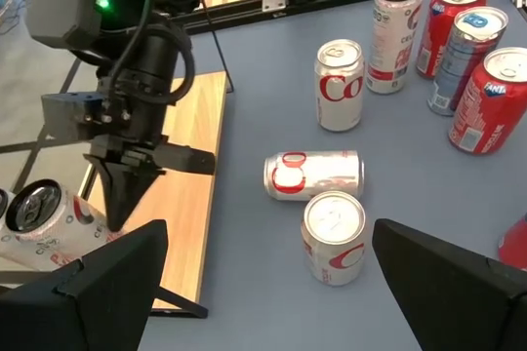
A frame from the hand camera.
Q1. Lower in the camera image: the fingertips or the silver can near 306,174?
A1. The fingertips

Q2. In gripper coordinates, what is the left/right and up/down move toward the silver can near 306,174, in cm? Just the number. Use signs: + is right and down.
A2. [+7, +7]

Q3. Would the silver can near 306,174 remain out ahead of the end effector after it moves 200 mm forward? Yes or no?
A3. Yes

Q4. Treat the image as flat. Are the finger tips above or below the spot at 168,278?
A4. Above

